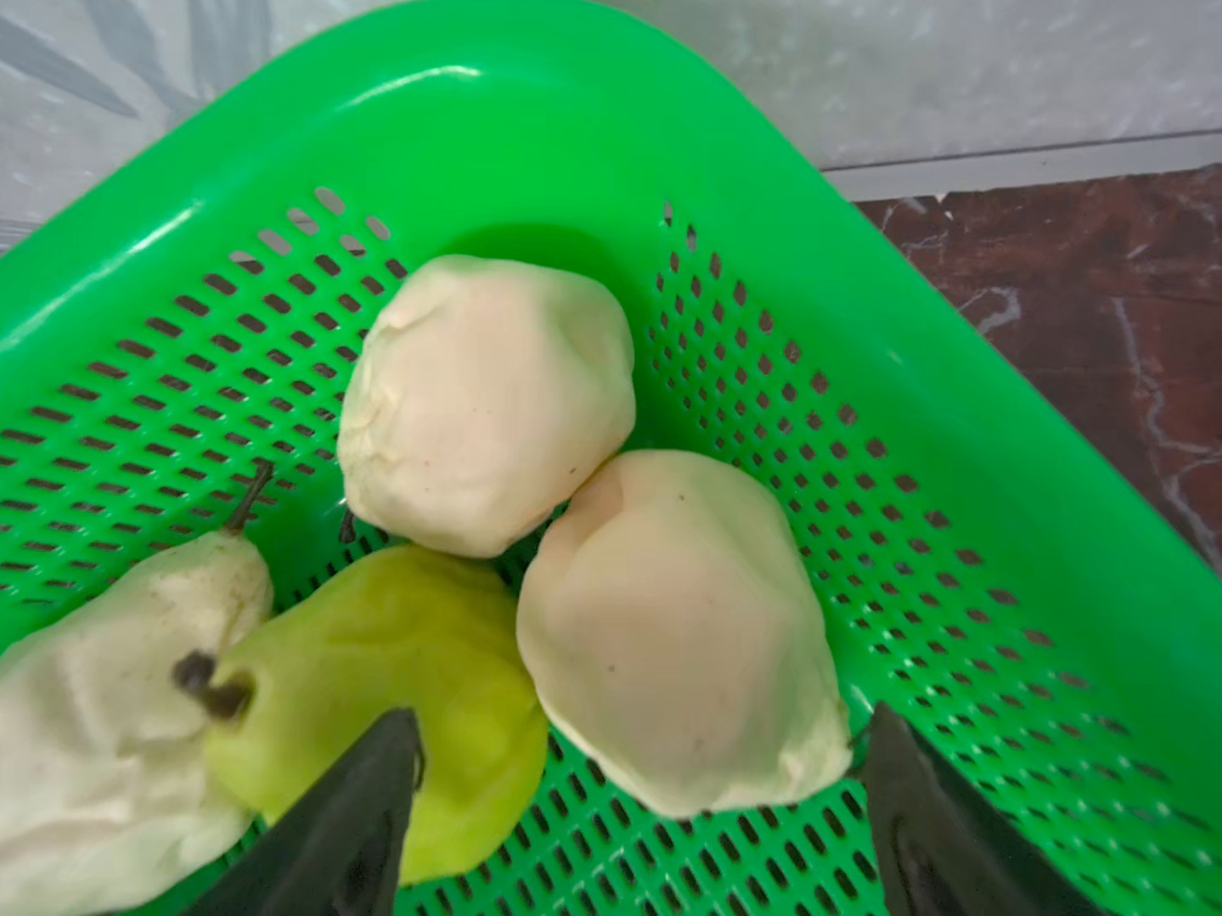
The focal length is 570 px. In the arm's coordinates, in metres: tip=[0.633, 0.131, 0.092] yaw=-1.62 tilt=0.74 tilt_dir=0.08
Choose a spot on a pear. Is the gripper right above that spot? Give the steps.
Pear: at (69, 807)
Going straight down, the gripper lands at: (645, 721)
Gap right in the picture ≈ -0.121 m
Gap up in the picture ≈ -0.021 m
Picture right, in the arm's axes = (cos(yaw), sin(yaw)) = (cos(-1.62), sin(-1.62)) = (-0.049, -0.999)
Picture up, in the arm's axes = (-sin(yaw), cos(yaw)) = (0.999, -0.049)
Move = gap right × picture right + gap up × picture up = -0.121 × (-0.049, -0.999) + (-0.021) × (0.999, -0.049) = (-0.015, 0.122) m
Goal = tip + move = (0.633, 0.131) + (-0.015, 0.122) = (0.618, 0.253) m
Length of the move = √((-0.015)² + 0.122²) = 0.123 m
Lined up (within 0.02 m)? 0.123 ≥ 0.02, so no
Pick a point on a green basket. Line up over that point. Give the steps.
Green basket: at (57, 425)
Going straight down, the gripper lands at: (645, 721)
Gap right in the picture ≈ -0.129 m
Gap up in the picture ≈ 0.053 m
Picture right, in the arm's axes = (cos(yaw), sin(yaw)) = (cos(-1.62), sin(-1.62)) = (-0.049, -0.999)
Picture up, in the arm's axes = (-sin(yaw), cos(yaw)) = (0.999, -0.049)
Move = gap right × picture right + gap up × picture up = -0.129 × (-0.049, -0.999) + 0.053 × (0.999, -0.049) = (0.059, 0.126) m
Goal = tip + move = (0.633, 0.131) + (0.059, 0.126) = (0.692, 0.257) m
Length of the move = √(0.059² + 0.126²) = 0.139 m
Already lined up (within 0.02 m)? 0.139 ≥ 0.02, so no
